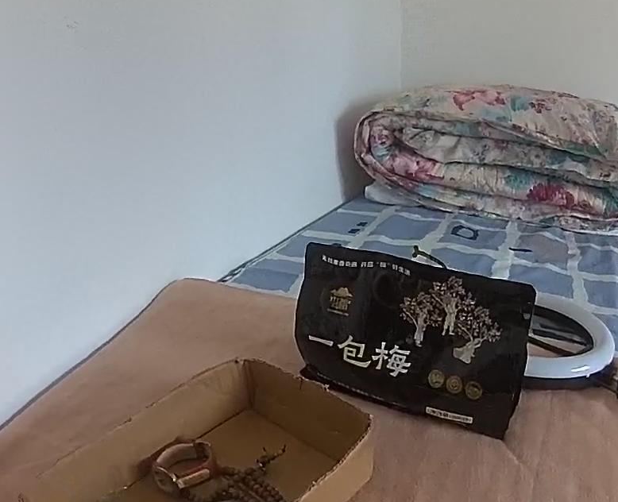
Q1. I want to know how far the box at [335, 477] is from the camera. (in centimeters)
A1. 31.7

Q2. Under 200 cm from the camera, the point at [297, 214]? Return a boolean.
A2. True

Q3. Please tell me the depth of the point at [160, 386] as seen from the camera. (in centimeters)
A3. 52.5

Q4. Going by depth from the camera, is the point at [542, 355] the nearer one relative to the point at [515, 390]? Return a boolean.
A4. False

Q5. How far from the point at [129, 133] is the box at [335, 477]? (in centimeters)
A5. 53.5

